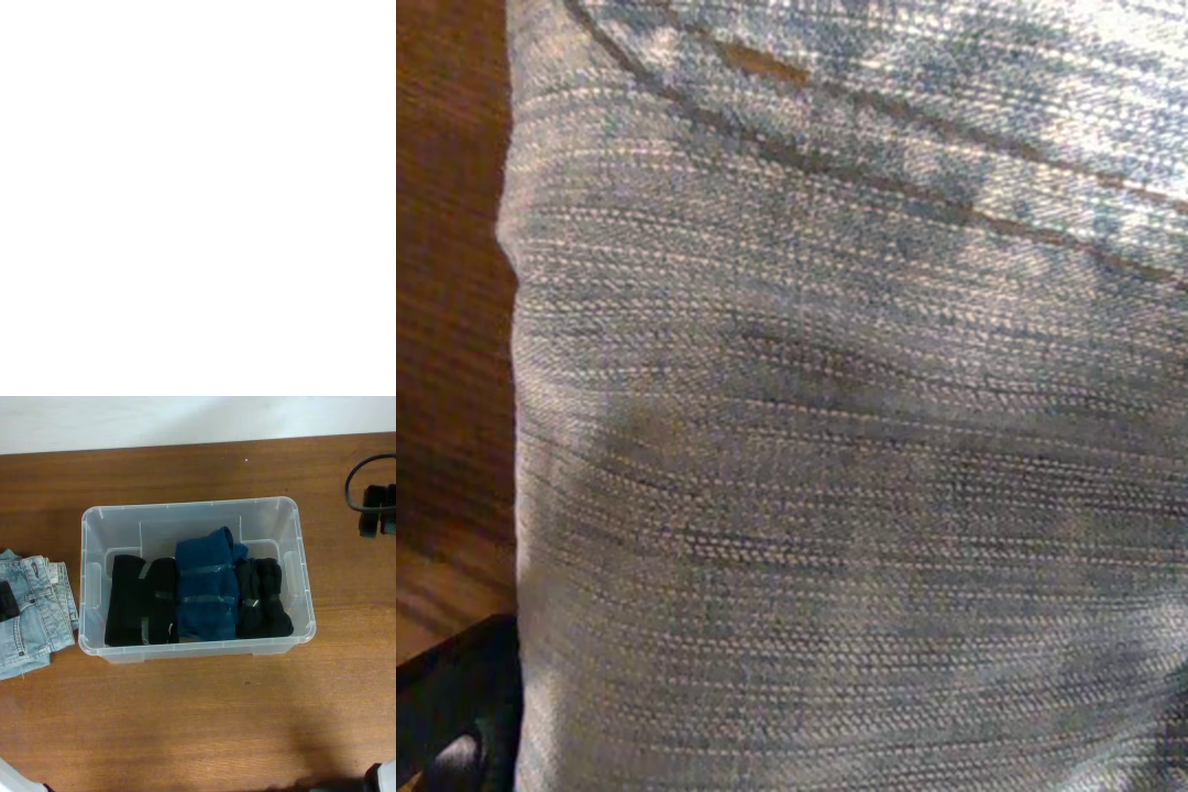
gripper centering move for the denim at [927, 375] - 1 cm to the right and 4 cm up
